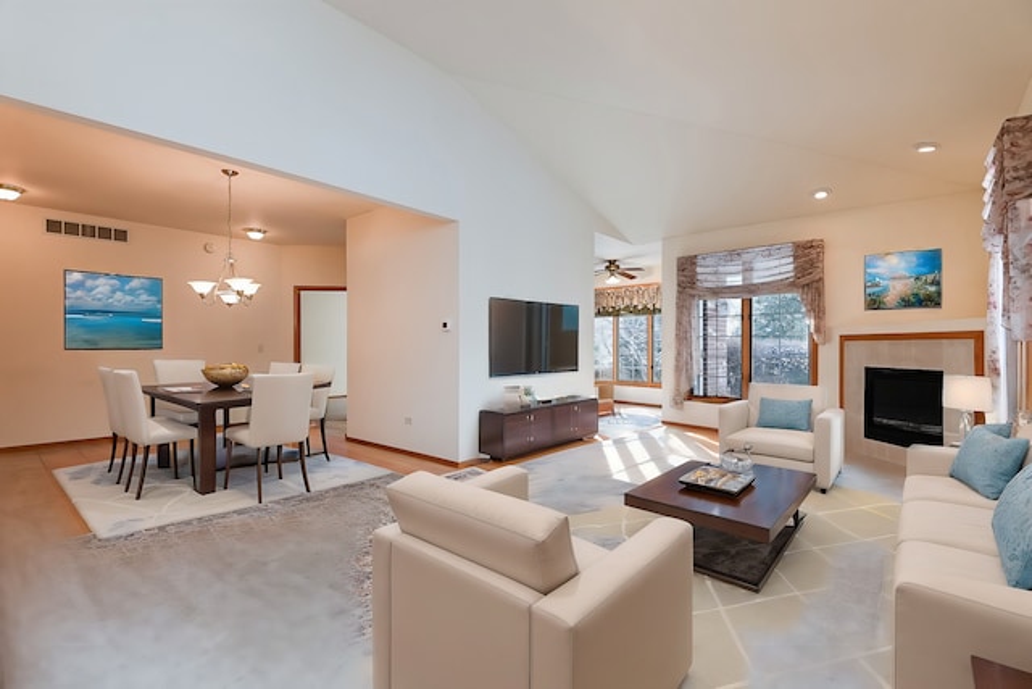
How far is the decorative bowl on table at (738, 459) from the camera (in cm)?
330.1
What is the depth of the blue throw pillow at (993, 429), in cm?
293.6
